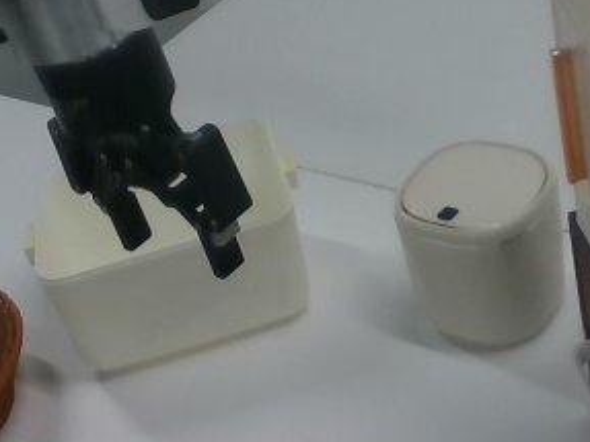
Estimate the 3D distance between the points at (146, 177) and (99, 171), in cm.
4.9
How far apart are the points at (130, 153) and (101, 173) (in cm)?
4.3
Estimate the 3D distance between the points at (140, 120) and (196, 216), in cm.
6.9
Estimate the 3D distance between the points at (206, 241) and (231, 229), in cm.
1.7
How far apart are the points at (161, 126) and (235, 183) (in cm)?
5.6
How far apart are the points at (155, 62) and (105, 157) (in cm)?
7.5
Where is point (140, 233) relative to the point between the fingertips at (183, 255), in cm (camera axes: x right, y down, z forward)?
-3.2, -1.3, 2.8
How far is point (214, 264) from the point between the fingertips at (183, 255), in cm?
5.0
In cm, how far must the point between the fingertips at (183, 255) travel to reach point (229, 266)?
5.6
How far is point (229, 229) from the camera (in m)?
0.77
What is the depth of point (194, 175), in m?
0.73
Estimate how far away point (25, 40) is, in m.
0.70
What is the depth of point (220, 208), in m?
0.74
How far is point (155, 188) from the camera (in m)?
0.76
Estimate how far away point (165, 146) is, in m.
0.74
